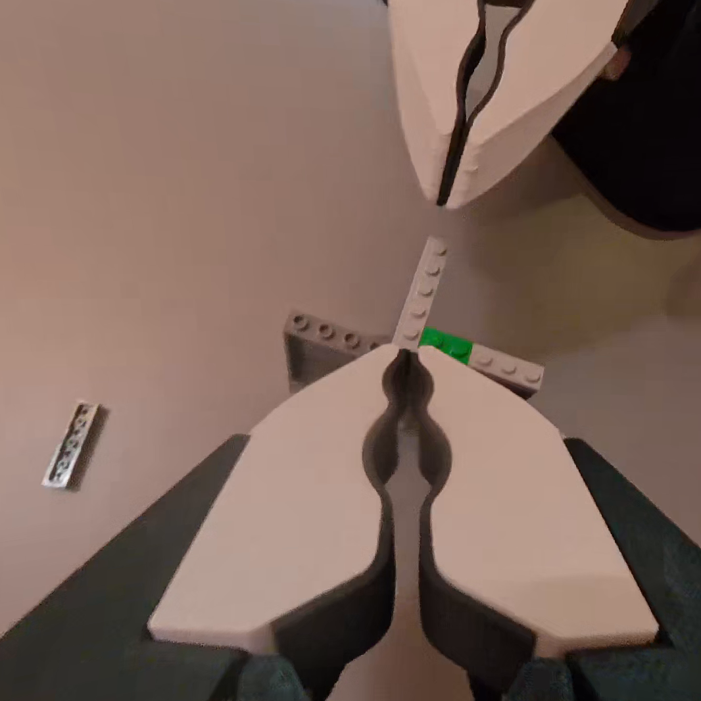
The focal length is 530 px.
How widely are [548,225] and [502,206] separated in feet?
0.083

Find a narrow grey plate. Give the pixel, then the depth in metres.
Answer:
(421, 294), 0.158 metres

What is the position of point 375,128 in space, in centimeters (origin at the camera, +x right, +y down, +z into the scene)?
(1.5, -11.1, 27.7)

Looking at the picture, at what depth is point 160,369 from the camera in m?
0.221

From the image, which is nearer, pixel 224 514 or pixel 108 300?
pixel 224 514

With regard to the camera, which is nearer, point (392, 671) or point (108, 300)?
point (392, 671)

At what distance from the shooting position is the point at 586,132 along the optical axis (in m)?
0.271

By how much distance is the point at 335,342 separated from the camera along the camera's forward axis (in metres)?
0.165

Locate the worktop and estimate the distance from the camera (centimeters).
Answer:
(125, 168), 25.6 centimeters

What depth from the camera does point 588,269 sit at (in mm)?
255

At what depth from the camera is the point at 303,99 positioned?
0.280 metres

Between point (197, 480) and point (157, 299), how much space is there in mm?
161

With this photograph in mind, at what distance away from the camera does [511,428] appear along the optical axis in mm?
94

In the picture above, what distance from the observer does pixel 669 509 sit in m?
0.210

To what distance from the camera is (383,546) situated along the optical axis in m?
0.072

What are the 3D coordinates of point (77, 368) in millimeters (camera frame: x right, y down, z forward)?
(-103, 8, 219)

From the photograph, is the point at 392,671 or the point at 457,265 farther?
the point at 457,265

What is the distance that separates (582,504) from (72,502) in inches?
7.26
